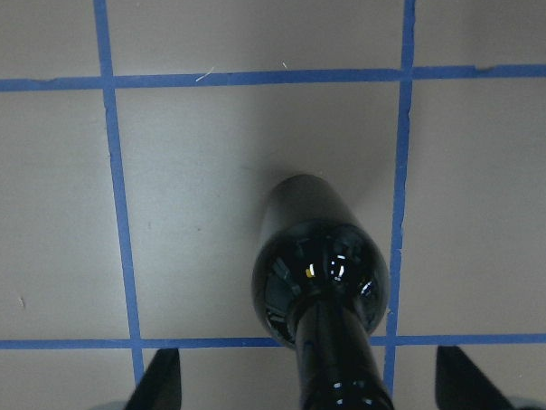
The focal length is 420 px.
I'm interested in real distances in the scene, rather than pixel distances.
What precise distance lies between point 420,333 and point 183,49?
32.6cm

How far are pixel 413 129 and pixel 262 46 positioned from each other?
140 mm

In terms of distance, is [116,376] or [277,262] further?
[116,376]

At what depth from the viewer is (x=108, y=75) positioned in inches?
13.33

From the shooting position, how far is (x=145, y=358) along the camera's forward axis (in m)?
0.403

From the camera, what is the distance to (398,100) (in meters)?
0.339

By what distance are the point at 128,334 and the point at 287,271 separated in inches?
10.22

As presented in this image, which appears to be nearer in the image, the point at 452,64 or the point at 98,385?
the point at 452,64

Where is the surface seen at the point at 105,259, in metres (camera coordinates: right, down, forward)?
(-0.152, 0.049, 0.379)

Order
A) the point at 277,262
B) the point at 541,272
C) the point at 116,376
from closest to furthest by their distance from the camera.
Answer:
1. the point at 277,262
2. the point at 541,272
3. the point at 116,376

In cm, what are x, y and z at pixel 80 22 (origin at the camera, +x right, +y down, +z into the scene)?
(-15.2, -14.4, 32.9)

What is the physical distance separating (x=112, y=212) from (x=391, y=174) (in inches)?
9.61

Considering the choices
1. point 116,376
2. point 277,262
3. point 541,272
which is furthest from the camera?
point 116,376

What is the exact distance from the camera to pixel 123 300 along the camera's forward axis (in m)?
0.389

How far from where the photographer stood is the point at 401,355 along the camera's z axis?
397mm

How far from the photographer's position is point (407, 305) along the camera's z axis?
15.10 inches

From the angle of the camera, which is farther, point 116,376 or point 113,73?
point 116,376

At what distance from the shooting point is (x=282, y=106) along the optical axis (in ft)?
1.121

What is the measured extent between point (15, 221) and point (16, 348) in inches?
5.10

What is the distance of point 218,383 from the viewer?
1.341 feet

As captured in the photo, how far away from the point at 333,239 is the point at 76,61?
264 mm

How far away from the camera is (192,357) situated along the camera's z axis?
402 millimetres

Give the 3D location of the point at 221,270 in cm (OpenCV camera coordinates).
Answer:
(-4.7, 5.9, 37.9)
